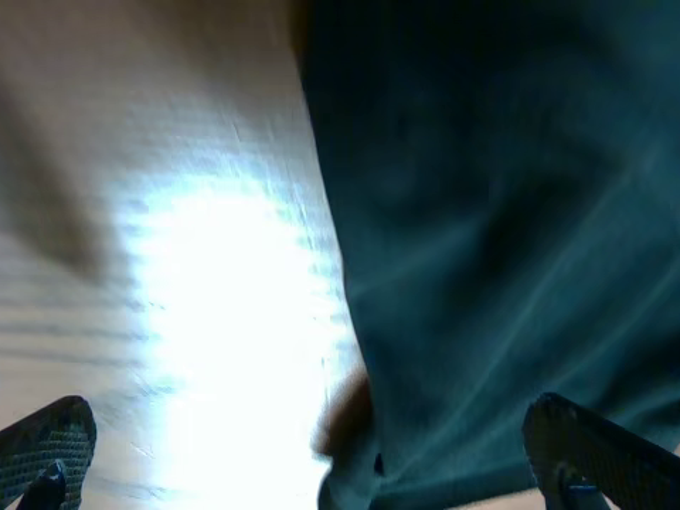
1. Determine whether the black fabric at (539,126) is within 20 centimetres of the end-effector fingertips.
yes
